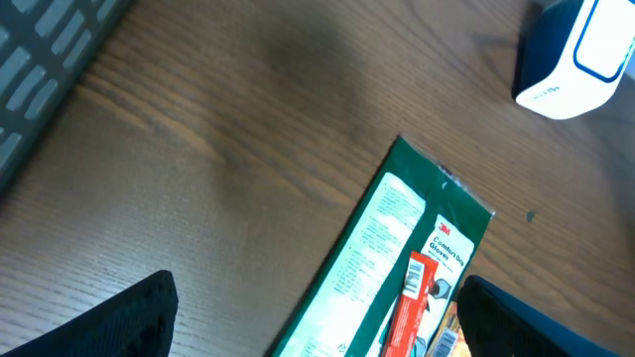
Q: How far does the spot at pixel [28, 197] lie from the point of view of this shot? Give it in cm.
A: 22.0cm
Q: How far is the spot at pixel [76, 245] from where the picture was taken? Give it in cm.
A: 22.7cm
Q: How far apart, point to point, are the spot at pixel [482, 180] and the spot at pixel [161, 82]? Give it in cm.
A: 33.7cm
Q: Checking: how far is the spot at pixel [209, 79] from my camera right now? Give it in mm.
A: 269mm
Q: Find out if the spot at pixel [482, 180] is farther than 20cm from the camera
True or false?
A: true
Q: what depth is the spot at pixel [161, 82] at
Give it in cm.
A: 25.5cm
